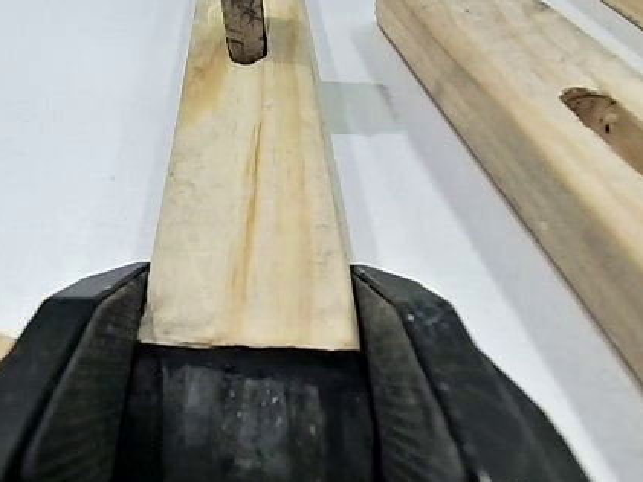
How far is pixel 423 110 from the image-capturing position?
0.543 ft

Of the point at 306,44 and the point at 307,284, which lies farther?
the point at 306,44

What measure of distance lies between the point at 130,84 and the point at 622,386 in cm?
17.8

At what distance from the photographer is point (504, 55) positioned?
0.477 feet

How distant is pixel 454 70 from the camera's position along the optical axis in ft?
0.493

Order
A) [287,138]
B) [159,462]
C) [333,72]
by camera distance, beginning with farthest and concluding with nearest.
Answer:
[333,72] → [287,138] → [159,462]

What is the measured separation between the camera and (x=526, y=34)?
15.4 cm

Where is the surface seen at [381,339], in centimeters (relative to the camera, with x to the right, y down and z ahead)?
(1.0, 1.6, 7.7)

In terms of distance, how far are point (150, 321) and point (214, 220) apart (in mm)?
26

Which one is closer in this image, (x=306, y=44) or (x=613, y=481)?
(x=613, y=481)

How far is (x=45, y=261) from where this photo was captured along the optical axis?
0.382 ft

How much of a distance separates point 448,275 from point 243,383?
62 mm

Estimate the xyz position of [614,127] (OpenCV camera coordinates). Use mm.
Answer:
(74, -29, 130)

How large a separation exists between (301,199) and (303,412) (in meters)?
0.045

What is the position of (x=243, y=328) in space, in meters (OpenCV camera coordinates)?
(-0.014, 0.016, 0.082)

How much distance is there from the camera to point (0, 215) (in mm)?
127

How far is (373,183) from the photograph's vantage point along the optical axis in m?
0.140

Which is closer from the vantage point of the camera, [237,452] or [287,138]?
[237,452]

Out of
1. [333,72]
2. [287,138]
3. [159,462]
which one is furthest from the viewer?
[333,72]

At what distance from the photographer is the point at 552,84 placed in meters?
0.135

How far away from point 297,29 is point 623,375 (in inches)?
4.87

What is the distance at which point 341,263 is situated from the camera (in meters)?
0.092

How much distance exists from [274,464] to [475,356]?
0.036 metres
